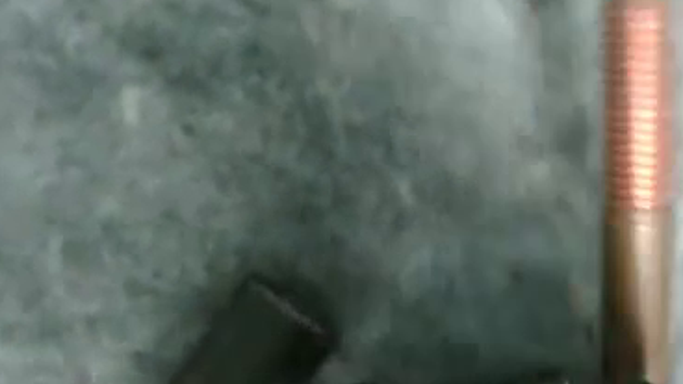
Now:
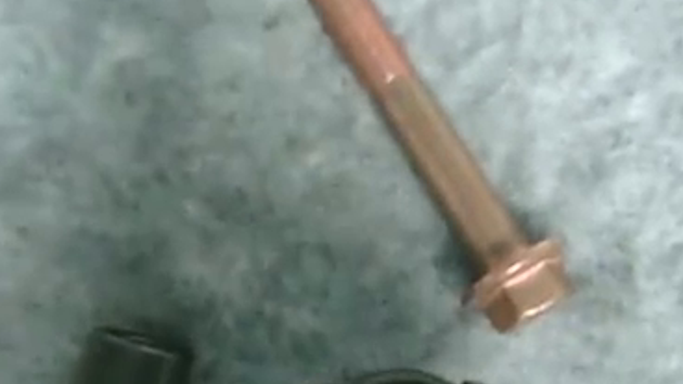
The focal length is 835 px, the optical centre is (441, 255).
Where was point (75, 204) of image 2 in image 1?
[256, 123]
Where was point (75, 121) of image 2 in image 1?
[283, 28]
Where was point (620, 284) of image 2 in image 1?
out of view
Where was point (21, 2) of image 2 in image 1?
out of view
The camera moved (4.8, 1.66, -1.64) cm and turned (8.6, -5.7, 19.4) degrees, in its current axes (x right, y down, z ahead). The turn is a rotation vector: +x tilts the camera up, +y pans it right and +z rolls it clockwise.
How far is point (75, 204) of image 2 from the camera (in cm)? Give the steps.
In image 1: (256, 123)
Lens distortion: small
Corrected for the turn = (256, 123) rotated by (-8.6, 5.7, -19.4) degrees = (330, 302)
Shift in x = 330 − 75 = 255 px
Pixels from centre = 330 − 441 = -111 px
Depth = (focal length × move right − pixels from centre × move ahead) / shift = (835 × 4.8 − (-111) × (-1.64)) / 255 = (4008 − 182.04) / 255 = 3825.96 / 255 = 15.0 cm
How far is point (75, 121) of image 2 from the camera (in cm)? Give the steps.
In image 1: (283, 28)
Lens distortion: small
Corrected for the turn = (283, 28) rotated by (-8.6, 5.7, -19.4) degrees = (326, 207)
Shift in x = 326 − 75 = 251 px
Pixels from centre = 326 − 441 = -115 px
Depth = (focal length × move right − pixels from centre × move ahead) / shift = (835 × 4.8 − (-115) × (-1.64)) / 251 = (4008 − 188.6) / 251 = 3819.4 / 251 = 15.2 cm
